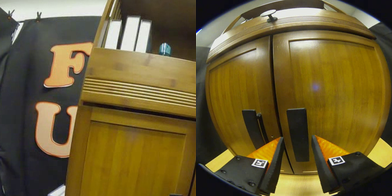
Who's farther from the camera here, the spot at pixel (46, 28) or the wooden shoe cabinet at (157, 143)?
the spot at pixel (46, 28)
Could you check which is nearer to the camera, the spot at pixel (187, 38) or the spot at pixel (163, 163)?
the spot at pixel (163, 163)
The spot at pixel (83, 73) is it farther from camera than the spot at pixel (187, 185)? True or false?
true
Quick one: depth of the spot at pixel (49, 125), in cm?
96.8 cm
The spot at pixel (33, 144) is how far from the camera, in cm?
96.9 cm
